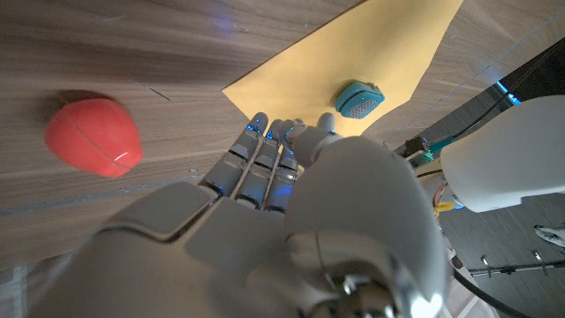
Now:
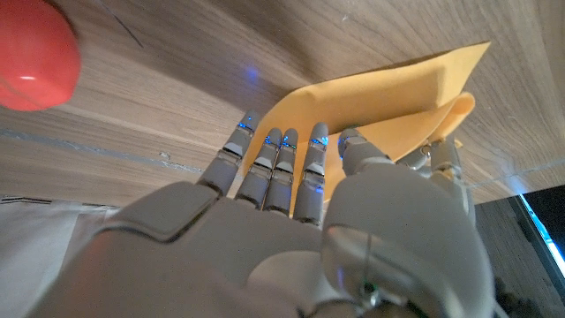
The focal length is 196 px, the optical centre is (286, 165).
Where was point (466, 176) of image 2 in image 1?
[437, 91]
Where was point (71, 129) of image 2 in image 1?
[122, 178]
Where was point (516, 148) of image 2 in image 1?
[468, 55]
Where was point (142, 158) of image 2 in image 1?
[176, 179]
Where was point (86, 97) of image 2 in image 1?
hidden
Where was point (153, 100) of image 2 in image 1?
[180, 132]
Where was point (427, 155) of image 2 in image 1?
hidden
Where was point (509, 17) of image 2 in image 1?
out of view
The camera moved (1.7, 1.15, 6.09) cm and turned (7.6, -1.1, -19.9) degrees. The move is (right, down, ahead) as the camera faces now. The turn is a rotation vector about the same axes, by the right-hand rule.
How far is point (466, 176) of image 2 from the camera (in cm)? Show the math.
Match in image 1: (437, 91)
Lens distortion: small, but non-square pixels can throw off triangulation
Depth ≈ 39.6 cm
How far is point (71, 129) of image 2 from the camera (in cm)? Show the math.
Match in image 1: (122, 178)
Lens distortion: small
Without the rotation = (122, 178) rotated by (-7.6, 1.1, 19.9) degrees = (129, 148)
Parallax in x = 129 − 71 = 58 px
Pixels from centre = 129 − 286 = -157 px
Depth = (focal length × move right − pixels from centre × move ahead) / parallax = (196 × 1.7 − (-157) × 6.09) / 58 = (333.2 − (-956.13)) / 58 = 1289.33 / 58 = 22.2 cm
